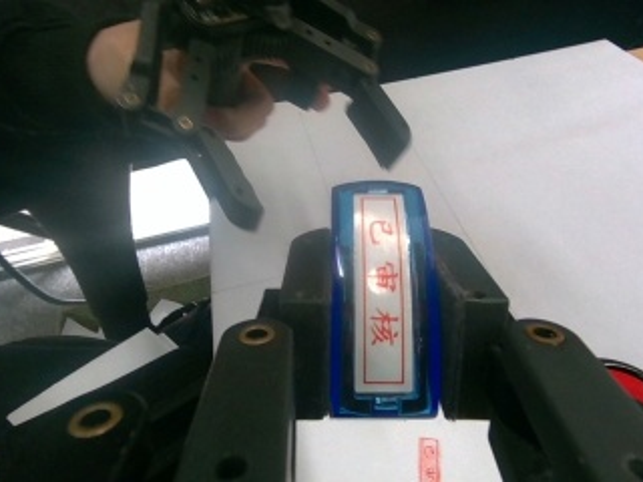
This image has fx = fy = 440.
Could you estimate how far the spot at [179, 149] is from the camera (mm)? It's about 181 mm away.
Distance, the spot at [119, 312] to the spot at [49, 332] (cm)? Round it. approx 84 cm
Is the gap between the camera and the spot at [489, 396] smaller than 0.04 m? nope
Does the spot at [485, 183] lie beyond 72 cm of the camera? nope
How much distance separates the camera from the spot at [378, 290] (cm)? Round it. About 8 cm.
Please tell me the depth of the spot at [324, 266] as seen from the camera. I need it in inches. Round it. Maybe 3 in.
